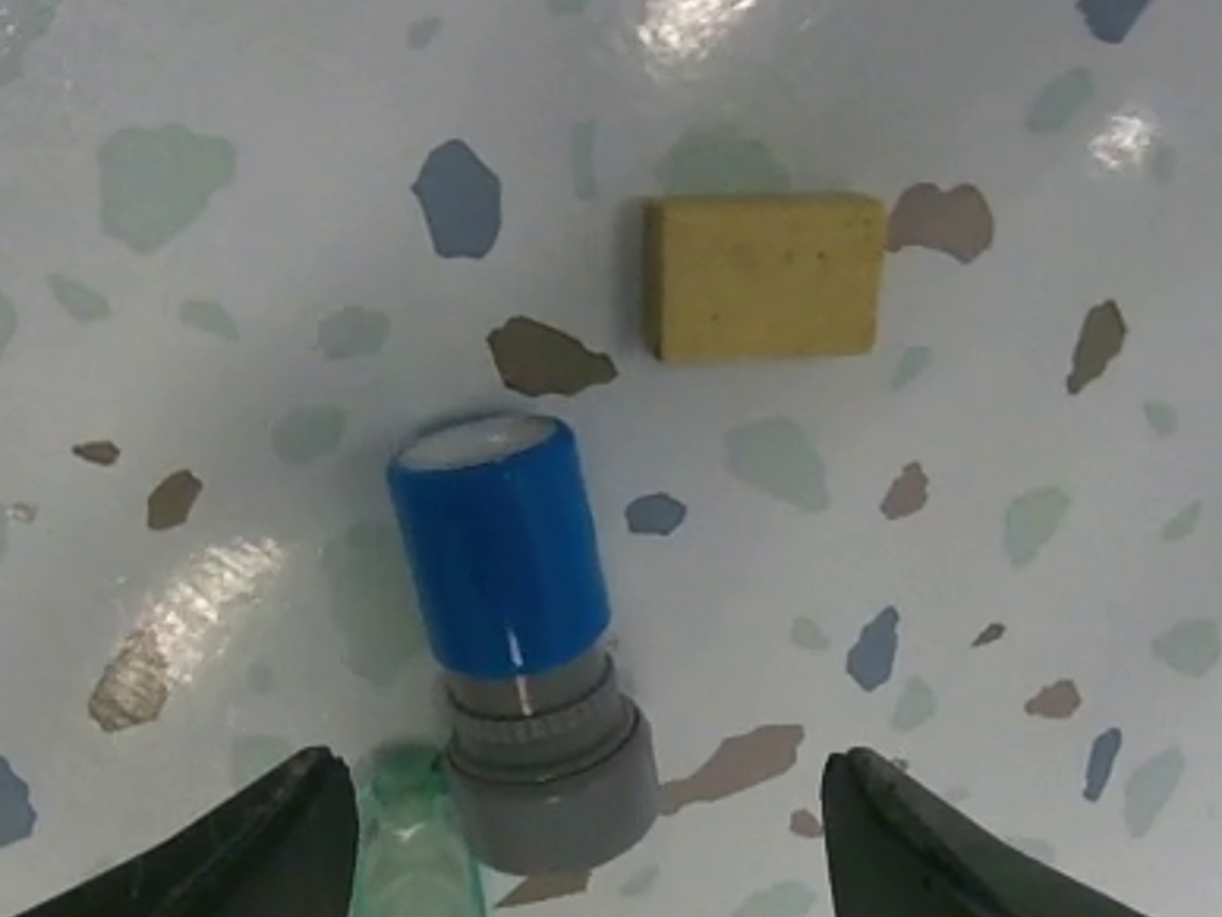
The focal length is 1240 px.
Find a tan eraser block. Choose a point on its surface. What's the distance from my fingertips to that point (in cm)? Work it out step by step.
Where the fingertips would meet: at (583, 767), depth ≈ 14.9 cm
Tan eraser block: at (754, 275), depth ≈ 17.3 cm
Forward = object depth - fingertip depth = 17.3 - 14.9 = 2.4 cm
Right of the fingertips ≈ 2.4 cm
Down from the fingertips ≈ -6.6 cm
Distance = √(forward² + right² + down²) = √(2.4² + 2.4² + (-6.6)²) = 7.4 cm
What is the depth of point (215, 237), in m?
0.169
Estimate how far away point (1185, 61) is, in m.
0.184
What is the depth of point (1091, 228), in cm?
19.3
